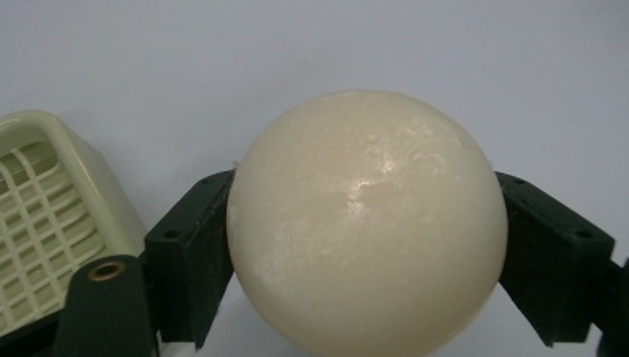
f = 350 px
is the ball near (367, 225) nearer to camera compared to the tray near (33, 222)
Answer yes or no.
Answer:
Yes.
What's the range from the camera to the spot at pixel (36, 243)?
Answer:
It's about 15.0 centimetres away.
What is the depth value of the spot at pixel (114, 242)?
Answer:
Depth: 13.4 centimetres.
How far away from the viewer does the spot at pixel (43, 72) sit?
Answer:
21.5 centimetres, roughly.
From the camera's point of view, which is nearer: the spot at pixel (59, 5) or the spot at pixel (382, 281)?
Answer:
Closer: the spot at pixel (382, 281)
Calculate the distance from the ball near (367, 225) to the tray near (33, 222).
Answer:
It comes to 15.8 centimetres.
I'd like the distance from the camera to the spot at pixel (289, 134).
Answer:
Somewhere near 7.9 centimetres.
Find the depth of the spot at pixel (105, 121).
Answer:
About 19.9 centimetres from the camera.
